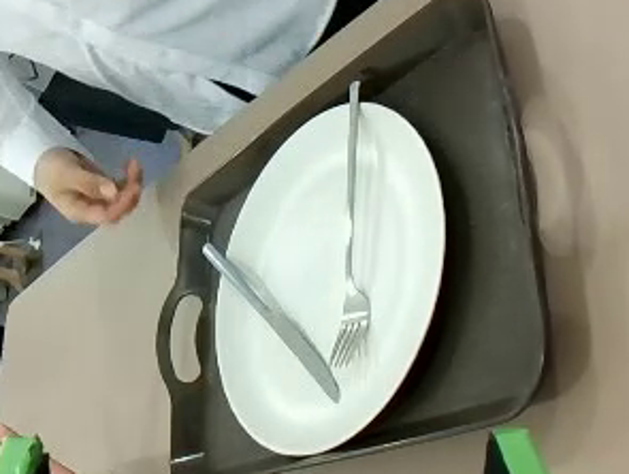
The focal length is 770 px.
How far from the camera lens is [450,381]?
451 millimetres

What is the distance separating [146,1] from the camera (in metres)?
0.698

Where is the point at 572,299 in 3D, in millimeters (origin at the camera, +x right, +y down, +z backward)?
(140, 33, -401)

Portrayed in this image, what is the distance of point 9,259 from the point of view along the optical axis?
15.056ft

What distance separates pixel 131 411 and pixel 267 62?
397mm

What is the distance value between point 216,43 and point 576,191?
1.508 feet

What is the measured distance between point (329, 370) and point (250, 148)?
23.4cm

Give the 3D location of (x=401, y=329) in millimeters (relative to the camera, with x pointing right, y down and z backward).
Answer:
(54, 57, -473)

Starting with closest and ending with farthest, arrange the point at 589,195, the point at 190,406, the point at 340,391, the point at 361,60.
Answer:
1. the point at 589,195
2. the point at 340,391
3. the point at 361,60
4. the point at 190,406

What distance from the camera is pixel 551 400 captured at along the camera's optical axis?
39.4 centimetres

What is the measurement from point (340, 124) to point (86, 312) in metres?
0.532

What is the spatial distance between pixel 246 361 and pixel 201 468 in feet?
0.380

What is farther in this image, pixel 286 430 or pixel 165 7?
pixel 165 7

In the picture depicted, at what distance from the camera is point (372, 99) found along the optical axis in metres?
0.586

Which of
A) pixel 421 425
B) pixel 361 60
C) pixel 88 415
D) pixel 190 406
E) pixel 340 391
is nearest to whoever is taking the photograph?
pixel 421 425

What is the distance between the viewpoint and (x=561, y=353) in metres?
0.397

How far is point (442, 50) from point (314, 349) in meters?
0.232

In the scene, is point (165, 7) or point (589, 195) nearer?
point (589, 195)

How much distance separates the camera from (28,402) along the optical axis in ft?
3.532

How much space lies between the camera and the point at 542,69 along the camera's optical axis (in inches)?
18.01

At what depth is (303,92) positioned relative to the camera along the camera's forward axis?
2.196ft

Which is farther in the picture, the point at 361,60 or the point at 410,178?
the point at 361,60

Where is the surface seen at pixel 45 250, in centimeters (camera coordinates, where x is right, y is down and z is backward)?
(-160.7, 8.0, -443.2)
